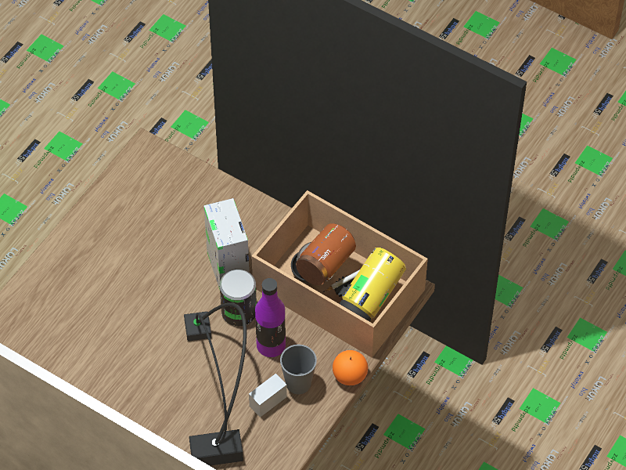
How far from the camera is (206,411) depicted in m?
4.123

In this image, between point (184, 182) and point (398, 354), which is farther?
point (398, 354)

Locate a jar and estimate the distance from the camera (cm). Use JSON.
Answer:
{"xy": [373, 283], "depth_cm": 412.6}

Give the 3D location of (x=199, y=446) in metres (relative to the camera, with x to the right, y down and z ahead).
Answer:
(-0.223, 0.417, 4.030)

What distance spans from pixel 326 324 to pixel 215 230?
0.990 feet

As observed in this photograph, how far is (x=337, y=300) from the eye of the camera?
14.002 feet

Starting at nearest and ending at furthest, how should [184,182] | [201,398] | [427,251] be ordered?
[201,398]
[184,182]
[427,251]

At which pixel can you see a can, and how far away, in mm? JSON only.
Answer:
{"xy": [239, 294], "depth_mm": 4148}

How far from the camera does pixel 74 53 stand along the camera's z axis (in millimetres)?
5588

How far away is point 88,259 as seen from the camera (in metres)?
4.325

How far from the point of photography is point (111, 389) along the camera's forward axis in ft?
13.617

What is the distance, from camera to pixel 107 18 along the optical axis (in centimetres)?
565.8

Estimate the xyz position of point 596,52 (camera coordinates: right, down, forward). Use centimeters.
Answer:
(77.6, -49.8, 559.7)

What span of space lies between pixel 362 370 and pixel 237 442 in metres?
0.296

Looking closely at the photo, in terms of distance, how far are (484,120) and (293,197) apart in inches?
31.91

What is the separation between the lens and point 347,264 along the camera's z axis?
14.167 feet

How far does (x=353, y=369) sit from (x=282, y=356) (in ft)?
0.476

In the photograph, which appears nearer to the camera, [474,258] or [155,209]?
[155,209]

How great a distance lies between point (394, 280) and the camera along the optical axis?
4.146 m
